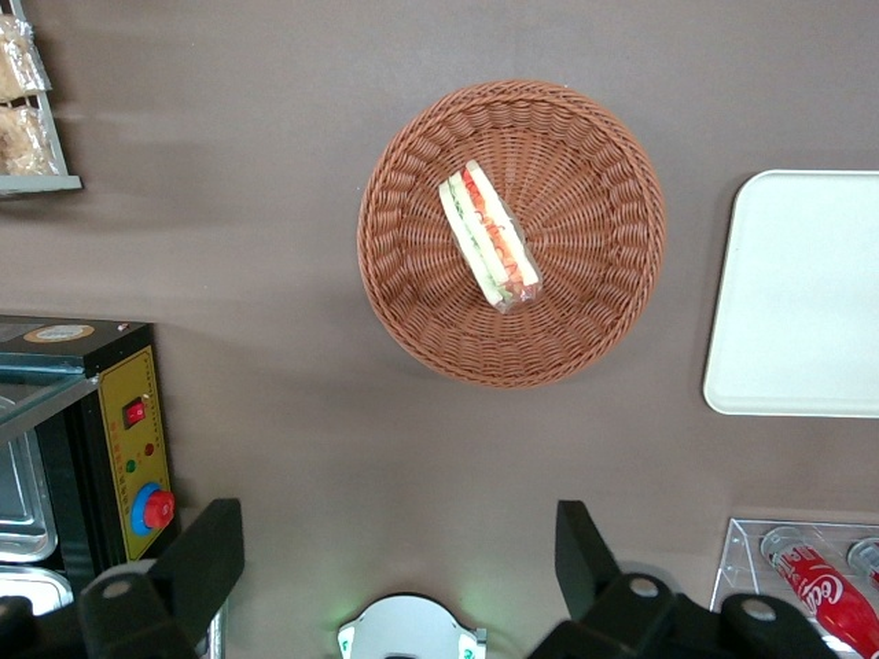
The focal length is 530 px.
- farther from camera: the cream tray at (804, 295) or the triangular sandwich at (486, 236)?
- the cream tray
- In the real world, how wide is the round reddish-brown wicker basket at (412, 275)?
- 29.1 cm
